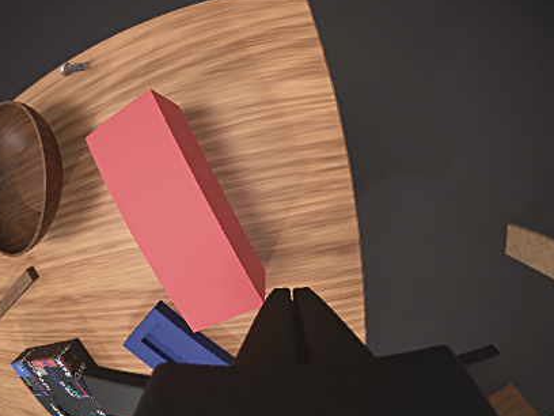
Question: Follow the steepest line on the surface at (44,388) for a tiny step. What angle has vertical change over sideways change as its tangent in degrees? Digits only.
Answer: 0

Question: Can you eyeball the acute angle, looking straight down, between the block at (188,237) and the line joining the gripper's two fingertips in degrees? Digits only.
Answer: 65

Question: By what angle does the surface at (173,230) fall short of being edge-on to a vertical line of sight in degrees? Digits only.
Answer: 90

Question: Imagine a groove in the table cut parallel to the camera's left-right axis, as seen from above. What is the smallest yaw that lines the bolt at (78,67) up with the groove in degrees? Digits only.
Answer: 8

